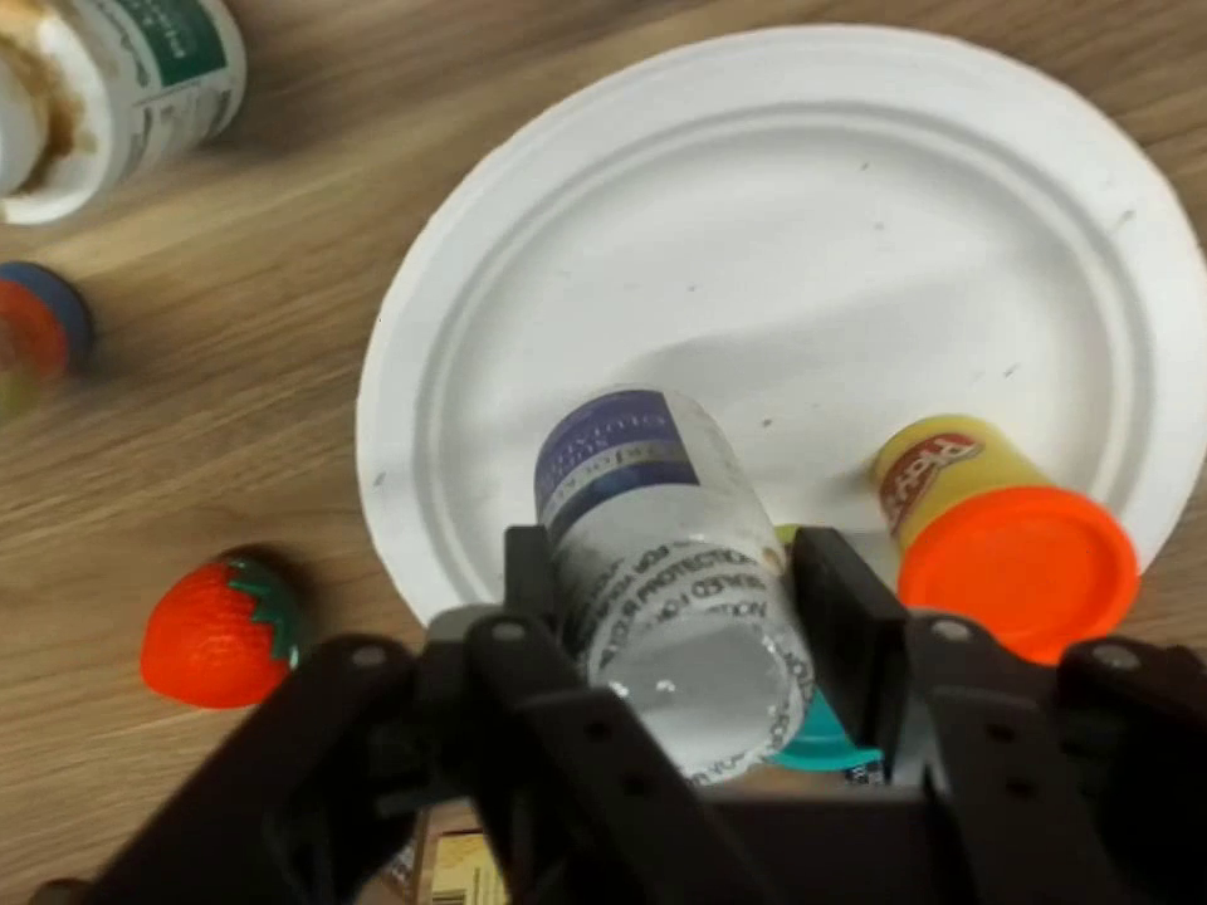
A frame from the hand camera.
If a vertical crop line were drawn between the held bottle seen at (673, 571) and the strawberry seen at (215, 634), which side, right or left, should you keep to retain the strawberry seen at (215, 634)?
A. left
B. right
A
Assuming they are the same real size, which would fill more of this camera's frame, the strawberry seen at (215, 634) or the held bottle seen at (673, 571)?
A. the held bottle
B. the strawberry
A
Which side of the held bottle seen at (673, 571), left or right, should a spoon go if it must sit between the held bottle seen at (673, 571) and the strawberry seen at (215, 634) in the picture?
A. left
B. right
A
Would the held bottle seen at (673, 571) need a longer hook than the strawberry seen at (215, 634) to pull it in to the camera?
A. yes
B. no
B
